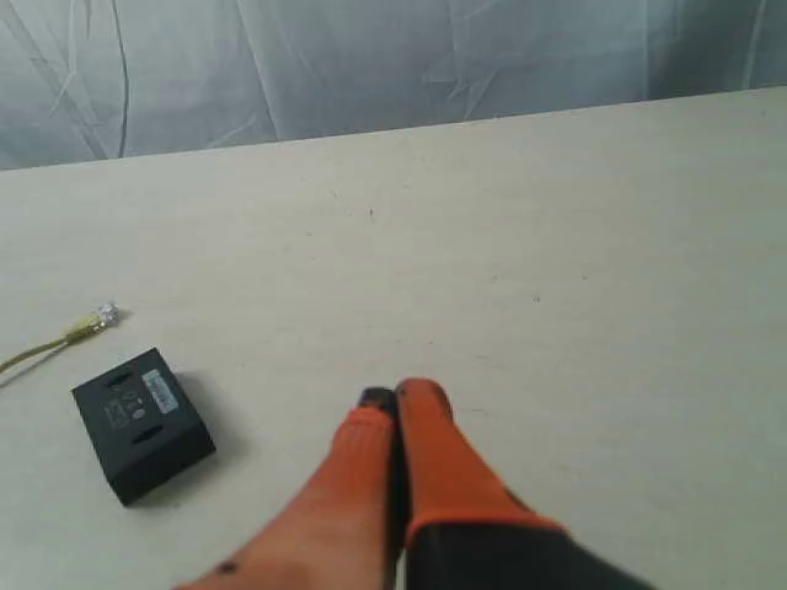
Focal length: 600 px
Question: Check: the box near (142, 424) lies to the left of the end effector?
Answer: Yep

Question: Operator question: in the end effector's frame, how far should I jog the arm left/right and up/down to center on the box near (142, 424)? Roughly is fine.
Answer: Left by 5 in, down by 5 in

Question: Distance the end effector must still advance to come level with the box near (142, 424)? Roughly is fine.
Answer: 7 in

